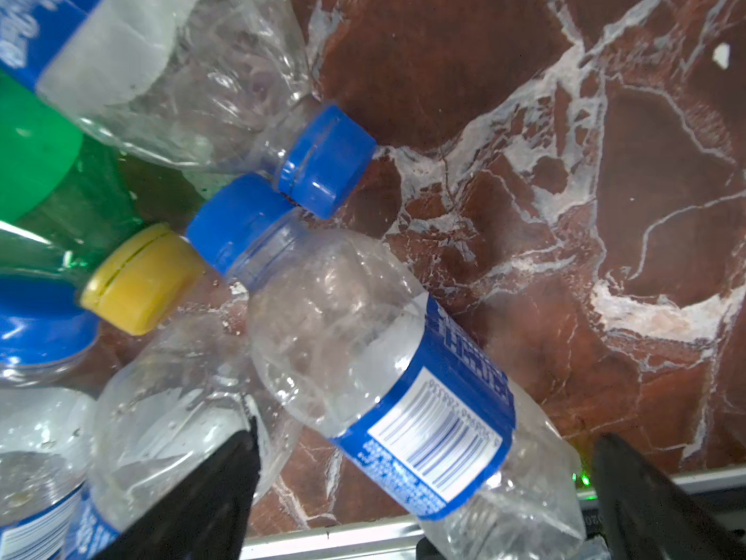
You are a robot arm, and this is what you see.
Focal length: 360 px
Q1. If the yellow cap at (138, 285) were knocked straight sideways toward the closer of the photo's left and right edges, which edge would it head for, left or right?
A1. Left.

Q2. If this picture were projected onto a screen, which side would the yellow cap at (138, 285) be on for the audience in front: left or right?
A2. Left.

